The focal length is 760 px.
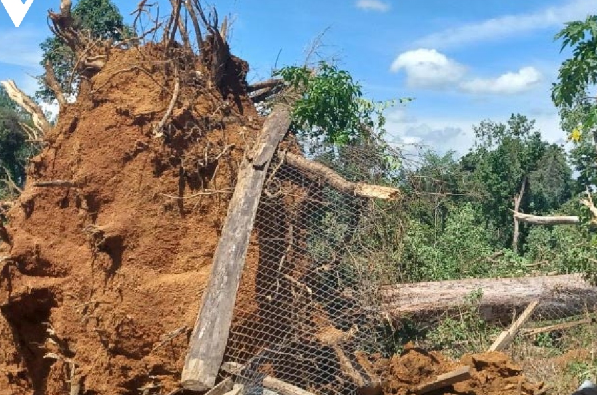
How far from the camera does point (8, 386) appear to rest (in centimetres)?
676

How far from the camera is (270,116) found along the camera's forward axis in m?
7.37

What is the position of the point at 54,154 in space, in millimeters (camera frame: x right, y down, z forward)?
(-2326, -406, 7195)

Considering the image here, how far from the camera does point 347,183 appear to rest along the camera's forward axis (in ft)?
22.8

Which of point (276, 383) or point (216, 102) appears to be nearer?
point (276, 383)

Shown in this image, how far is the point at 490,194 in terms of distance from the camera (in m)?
22.0

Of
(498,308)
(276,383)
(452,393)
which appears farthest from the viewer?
(498,308)

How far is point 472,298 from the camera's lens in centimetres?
931

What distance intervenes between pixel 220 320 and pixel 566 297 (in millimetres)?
5473

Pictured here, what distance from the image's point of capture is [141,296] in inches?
253

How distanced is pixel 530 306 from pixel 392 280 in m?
2.80

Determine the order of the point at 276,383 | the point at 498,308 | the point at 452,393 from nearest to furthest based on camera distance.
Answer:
1. the point at 276,383
2. the point at 452,393
3. the point at 498,308

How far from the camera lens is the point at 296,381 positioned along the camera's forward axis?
6517 millimetres

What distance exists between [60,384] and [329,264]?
258 centimetres

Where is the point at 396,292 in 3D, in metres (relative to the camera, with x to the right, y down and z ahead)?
(1.05, 1.02, 8.18)

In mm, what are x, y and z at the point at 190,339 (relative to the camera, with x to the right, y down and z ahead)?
(-901, 1181, 6268)

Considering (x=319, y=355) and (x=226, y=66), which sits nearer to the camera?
(x=319, y=355)

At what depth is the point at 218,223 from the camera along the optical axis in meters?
6.78

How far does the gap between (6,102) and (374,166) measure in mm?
31643

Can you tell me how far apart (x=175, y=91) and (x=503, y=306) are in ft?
16.8

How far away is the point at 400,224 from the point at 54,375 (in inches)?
135

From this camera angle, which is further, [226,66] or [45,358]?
[226,66]

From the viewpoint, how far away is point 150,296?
6.42 m
